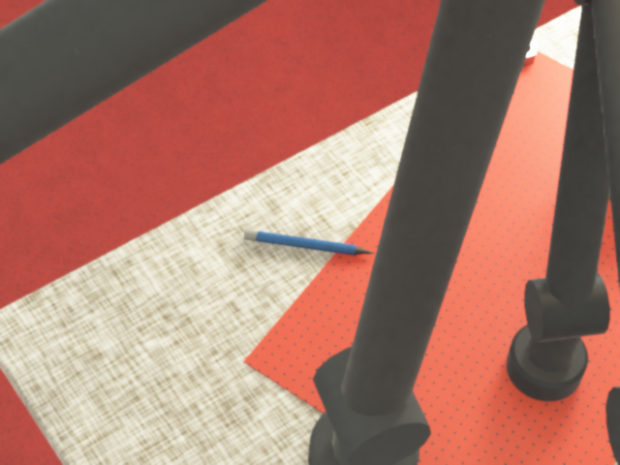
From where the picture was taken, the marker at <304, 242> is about 1.46 meters away.
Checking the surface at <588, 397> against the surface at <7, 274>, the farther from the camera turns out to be the surface at <7, 274>.
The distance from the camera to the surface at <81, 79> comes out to 0.71 meters.
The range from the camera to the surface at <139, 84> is 2.82 meters.
